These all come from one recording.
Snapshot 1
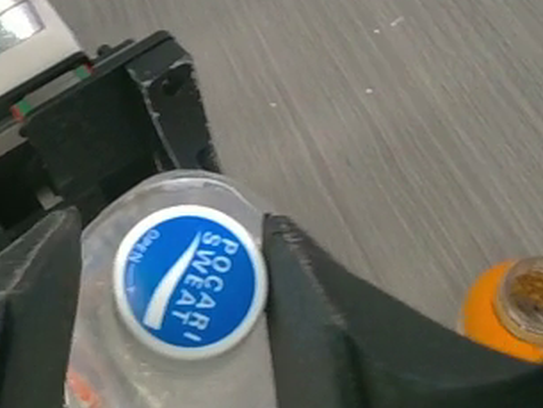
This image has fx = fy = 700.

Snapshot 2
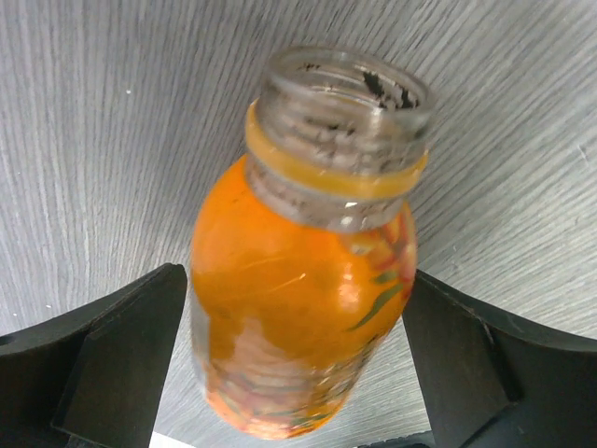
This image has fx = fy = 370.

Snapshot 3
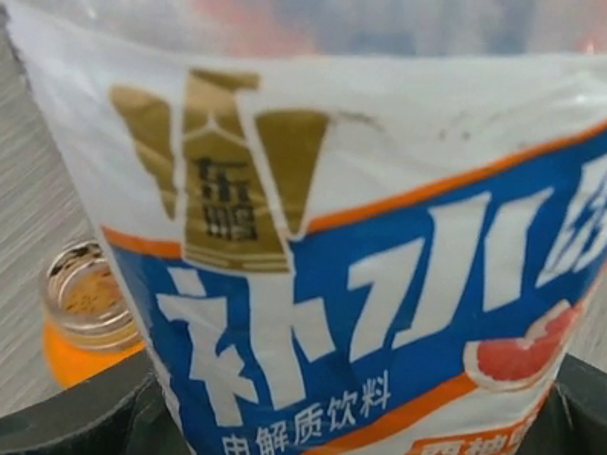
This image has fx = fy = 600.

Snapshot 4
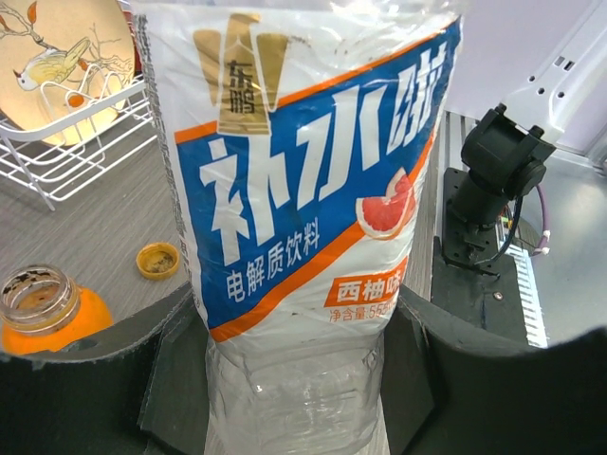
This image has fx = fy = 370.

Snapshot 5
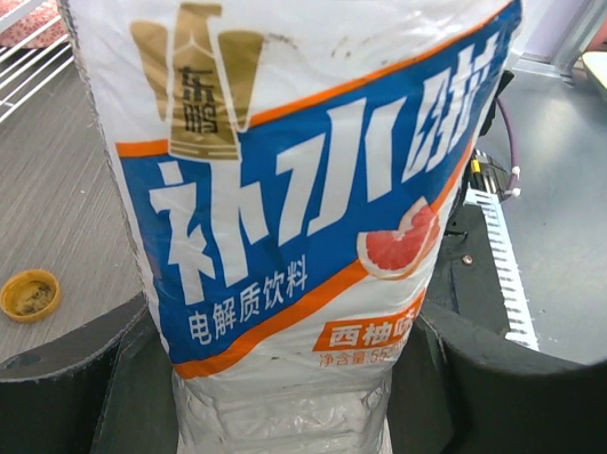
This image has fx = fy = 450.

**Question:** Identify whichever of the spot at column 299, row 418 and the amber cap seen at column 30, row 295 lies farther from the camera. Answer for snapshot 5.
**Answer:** amber cap seen at column 30, row 295

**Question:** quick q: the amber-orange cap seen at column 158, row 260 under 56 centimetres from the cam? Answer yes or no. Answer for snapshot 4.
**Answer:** Yes.

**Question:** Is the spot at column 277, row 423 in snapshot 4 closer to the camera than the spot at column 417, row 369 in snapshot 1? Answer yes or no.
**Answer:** No.

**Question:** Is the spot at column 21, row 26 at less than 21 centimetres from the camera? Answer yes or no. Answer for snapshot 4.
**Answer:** No.

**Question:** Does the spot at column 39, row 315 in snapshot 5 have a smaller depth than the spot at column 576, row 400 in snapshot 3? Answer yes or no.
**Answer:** No.

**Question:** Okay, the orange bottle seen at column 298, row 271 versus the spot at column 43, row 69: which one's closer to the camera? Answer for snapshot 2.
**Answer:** orange bottle seen at column 298, row 271

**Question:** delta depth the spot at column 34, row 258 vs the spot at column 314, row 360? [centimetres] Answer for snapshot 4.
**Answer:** 25.9

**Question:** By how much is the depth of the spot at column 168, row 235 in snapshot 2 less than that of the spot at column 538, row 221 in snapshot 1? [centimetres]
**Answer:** 31.0

